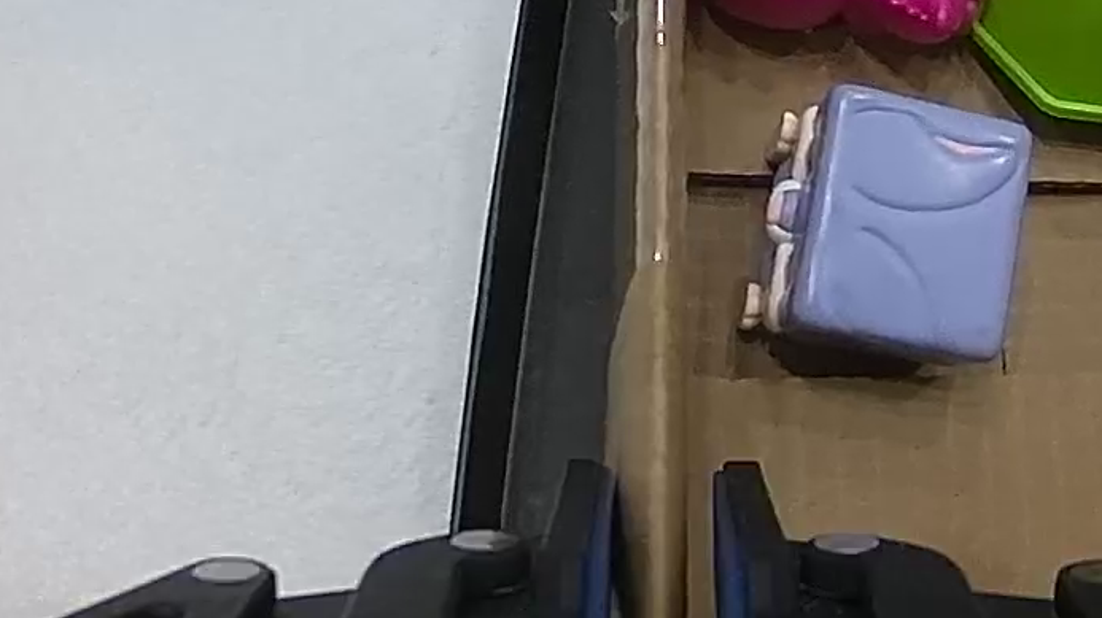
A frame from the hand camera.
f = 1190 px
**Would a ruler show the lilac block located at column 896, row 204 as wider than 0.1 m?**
No

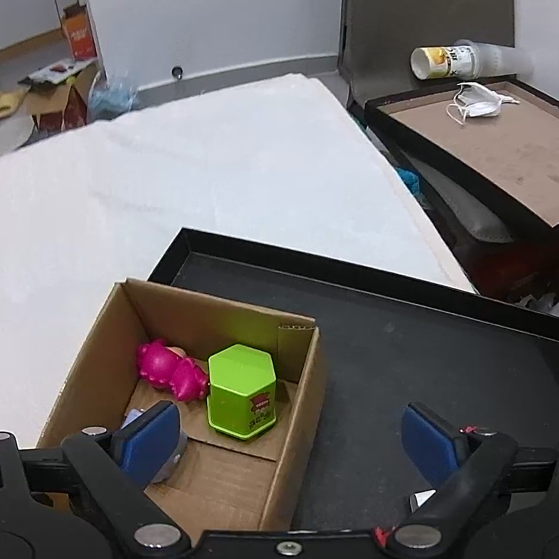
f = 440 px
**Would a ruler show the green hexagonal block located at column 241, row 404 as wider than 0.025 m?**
Yes

